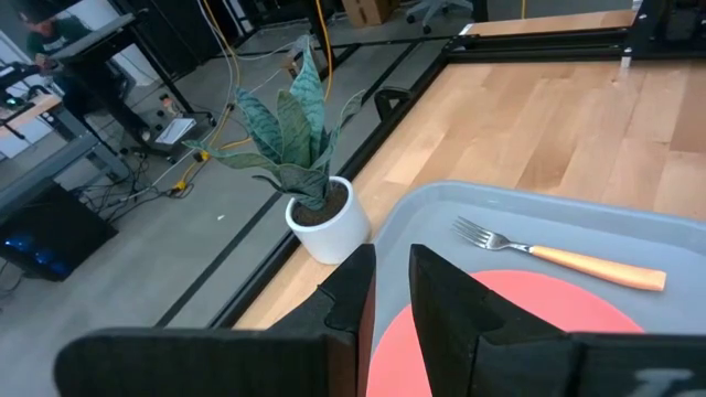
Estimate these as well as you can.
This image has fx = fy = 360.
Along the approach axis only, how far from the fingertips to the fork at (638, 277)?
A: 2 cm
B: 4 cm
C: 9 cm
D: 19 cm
D: 19 cm
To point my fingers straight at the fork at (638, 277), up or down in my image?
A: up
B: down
B: down
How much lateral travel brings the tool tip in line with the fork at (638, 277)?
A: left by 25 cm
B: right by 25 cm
B: right by 25 cm
